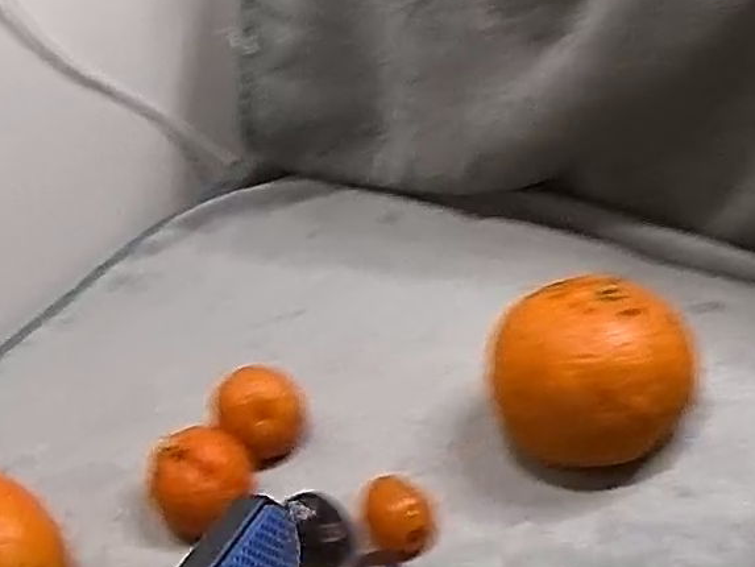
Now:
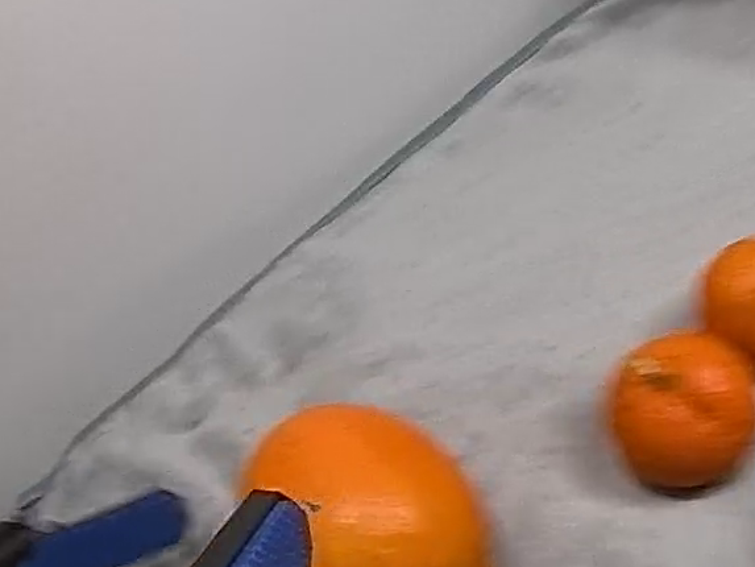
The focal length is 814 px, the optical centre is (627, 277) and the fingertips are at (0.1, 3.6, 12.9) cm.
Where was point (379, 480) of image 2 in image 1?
out of view
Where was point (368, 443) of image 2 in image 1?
out of view
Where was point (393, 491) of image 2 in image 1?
[7, 513]
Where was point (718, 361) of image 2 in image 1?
[219, 442]
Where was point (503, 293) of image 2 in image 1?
[93, 419]
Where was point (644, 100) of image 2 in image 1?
[205, 285]
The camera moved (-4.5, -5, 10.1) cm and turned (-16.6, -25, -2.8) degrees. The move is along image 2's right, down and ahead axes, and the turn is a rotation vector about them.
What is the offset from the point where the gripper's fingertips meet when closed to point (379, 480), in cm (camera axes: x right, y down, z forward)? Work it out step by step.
Same point in image 1: out of view, so can't triangulate
Estimated depth ≈ 17.6 cm
Right of the camera ≈ -5.7 cm
Down from the camera ≈ 4.6 cm
Offset = (right, down, depth) − fingertips = (-5.7, 4.6, 17.6) − (0.1, 3.6, 12.9) = (-5.8, 1.0, 4.7) cm
Between the fingers? no
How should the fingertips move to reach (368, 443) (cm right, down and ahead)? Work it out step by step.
Same point in image 1: out of view, so can't triangulate
Estimated depth ≈ 18.6 cm
Right of the camera ≈ -6.2 cm
Down from the camera ≈ 4.0 cm
Offset = (right, down, depth) − fingertips = (-6.2, 4.0, 18.6) − (0.1, 3.6, 12.9) = (-6.3, 0.4, 5.7) cm
Between the fingers? no
